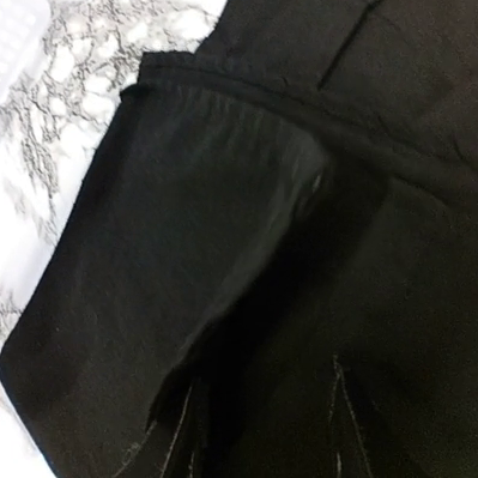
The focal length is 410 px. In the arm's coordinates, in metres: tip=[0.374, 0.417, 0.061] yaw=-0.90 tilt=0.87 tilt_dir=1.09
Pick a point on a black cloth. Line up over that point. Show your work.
Black cloth: at (440, 322)
Where the gripper would land: (291, 381)
Error right in the image ≈ 0.044 m
Error up in the image ≈ 0.016 m
Image right, in the arm's axes = (cos(yaw), sin(yaw)) = (cos(-0.90), sin(-0.90)) = (0.622, -0.783)
Image up, in the arm's axes = (-sin(yaw), cos(yaw)) = (0.783, 0.622)
Move = error right · image right + error up · image up = 0.044 · (0.622, -0.783) + 0.016 · (0.783, 0.622) = (0.040, -0.024) m
Goal = tip + move = (0.374, 0.417) + (0.040, -0.024) = (0.414, 0.393) m
Length of the move = √(0.040² + (-0.024)²) = 0.047 m
Lined up to begin with (within 0.02 m)? 0.047 ≥ 0.02, so no
